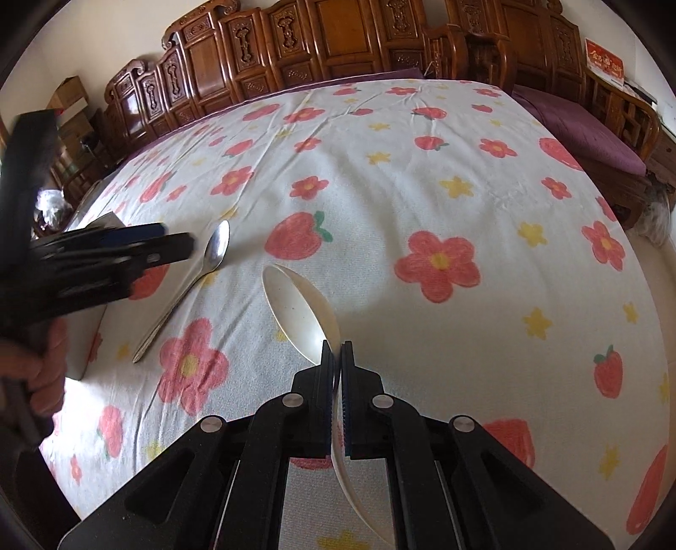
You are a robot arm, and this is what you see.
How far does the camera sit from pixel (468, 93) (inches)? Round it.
13

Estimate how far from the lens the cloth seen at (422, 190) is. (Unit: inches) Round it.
8

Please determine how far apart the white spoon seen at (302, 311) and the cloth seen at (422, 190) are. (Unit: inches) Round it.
6

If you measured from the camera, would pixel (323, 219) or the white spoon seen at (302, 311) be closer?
white spoon seen at (302, 311)

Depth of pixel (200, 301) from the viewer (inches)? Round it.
7

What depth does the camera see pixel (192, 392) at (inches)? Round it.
6

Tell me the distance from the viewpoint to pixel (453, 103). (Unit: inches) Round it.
12

